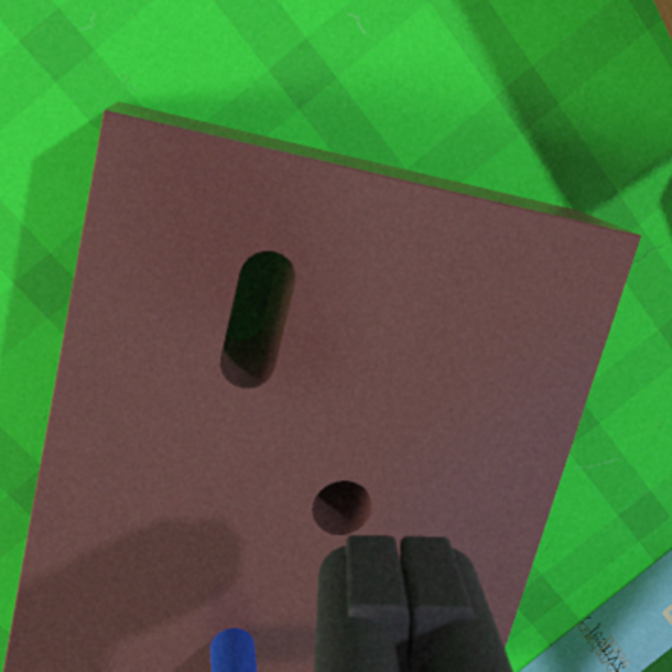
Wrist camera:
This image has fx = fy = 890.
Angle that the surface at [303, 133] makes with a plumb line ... 90 degrees
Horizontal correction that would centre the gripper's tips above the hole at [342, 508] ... 17 millimetres
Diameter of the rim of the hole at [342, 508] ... 15 millimetres
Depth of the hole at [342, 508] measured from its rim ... 22 millimetres
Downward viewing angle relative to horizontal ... 70 degrees
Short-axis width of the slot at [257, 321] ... 13 millimetres
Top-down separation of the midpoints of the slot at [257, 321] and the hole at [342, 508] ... 51 millimetres
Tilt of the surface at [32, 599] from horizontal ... 0 degrees
